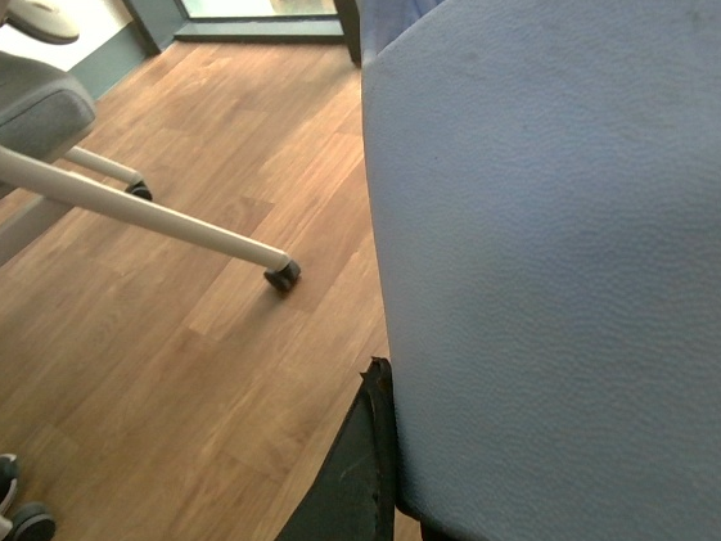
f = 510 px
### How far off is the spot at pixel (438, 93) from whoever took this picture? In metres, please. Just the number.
0.070

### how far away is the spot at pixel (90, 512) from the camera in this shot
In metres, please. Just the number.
0.680

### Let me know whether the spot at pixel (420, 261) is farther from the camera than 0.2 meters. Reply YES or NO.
NO

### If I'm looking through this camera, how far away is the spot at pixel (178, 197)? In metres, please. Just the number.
1.076

